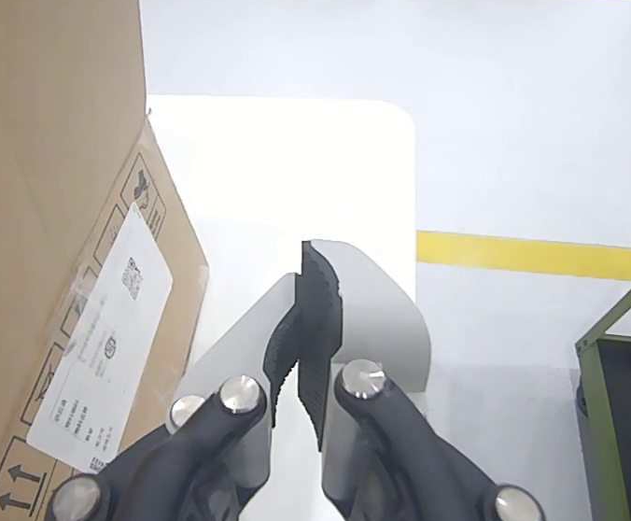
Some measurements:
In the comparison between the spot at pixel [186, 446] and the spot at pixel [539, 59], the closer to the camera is the spot at pixel [186, 446].
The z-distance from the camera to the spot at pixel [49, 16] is 125 mm.
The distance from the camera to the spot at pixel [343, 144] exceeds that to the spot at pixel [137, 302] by 211 mm.
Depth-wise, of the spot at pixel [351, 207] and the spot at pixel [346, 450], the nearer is the spot at pixel [346, 450].
